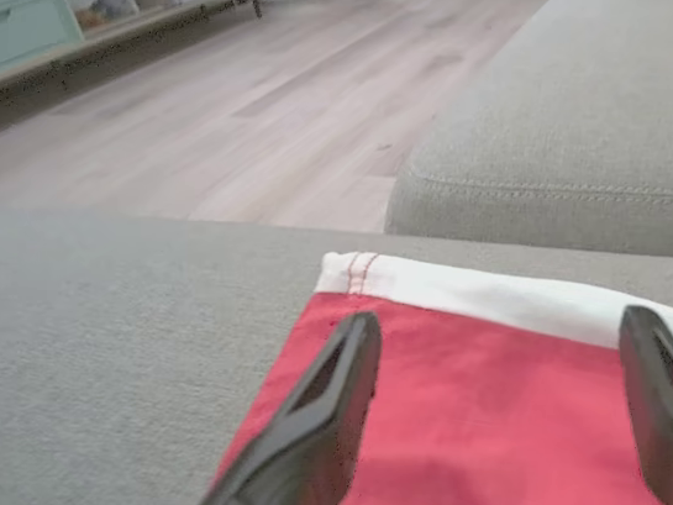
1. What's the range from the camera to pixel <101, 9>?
Approximately 2.58 metres
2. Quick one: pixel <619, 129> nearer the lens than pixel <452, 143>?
Yes
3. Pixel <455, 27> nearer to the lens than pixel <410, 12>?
Yes
